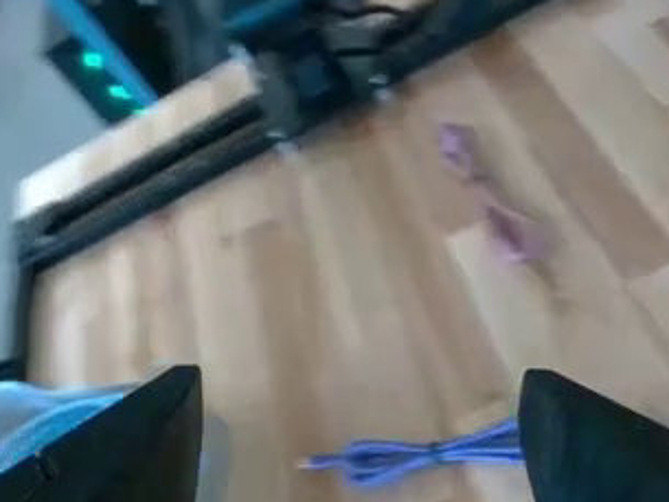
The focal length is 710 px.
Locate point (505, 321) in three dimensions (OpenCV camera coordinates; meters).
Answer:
(0.117, 0.049, 0.493)

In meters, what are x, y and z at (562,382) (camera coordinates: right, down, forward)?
(0.032, 0.019, 0.100)

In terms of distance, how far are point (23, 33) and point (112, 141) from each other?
3308 mm

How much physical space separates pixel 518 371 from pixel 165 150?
1.520ft

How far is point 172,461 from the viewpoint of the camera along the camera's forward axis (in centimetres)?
8.5

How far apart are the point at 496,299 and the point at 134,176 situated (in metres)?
0.436

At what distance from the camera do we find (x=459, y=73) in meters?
0.670

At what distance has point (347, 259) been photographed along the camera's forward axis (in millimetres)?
588

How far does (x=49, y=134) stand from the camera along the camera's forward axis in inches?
113.64

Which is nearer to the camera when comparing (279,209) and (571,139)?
(571,139)

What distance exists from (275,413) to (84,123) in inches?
100.28

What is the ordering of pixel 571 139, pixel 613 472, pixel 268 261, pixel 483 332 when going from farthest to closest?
pixel 268 261, pixel 571 139, pixel 483 332, pixel 613 472

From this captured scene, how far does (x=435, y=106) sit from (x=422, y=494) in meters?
0.358

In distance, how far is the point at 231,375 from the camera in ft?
1.848

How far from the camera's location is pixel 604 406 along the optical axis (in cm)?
9.1

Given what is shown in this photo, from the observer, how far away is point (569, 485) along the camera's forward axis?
9.0cm

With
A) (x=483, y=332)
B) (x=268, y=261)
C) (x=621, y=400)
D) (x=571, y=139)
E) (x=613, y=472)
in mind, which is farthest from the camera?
(x=268, y=261)

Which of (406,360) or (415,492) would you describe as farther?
(406,360)

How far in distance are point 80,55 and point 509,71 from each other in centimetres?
173.0

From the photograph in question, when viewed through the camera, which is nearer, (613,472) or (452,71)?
(613,472)

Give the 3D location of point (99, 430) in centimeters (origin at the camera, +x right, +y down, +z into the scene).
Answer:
(-2.7, 2.1, 8.1)

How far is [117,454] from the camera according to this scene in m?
0.073

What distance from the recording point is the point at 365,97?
2.302ft
